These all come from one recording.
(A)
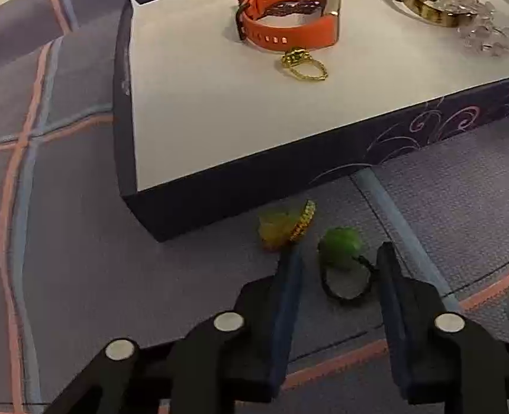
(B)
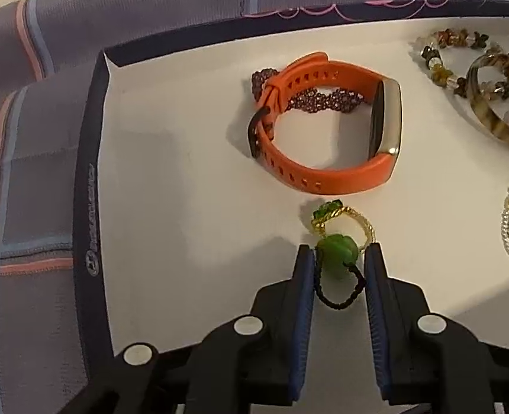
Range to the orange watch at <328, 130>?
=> 16.3 cm
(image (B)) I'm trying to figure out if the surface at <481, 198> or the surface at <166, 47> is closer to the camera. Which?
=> the surface at <481, 198>
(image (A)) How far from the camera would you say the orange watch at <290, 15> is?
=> 21.5 cm
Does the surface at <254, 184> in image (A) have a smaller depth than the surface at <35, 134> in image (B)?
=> yes
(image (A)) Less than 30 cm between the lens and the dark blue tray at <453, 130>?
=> yes
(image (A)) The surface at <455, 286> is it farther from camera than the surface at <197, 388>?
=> yes
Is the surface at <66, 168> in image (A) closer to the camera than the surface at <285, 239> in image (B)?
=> no
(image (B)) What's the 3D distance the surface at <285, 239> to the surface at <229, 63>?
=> 10.1 cm
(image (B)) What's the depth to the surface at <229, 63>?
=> 18.3 cm
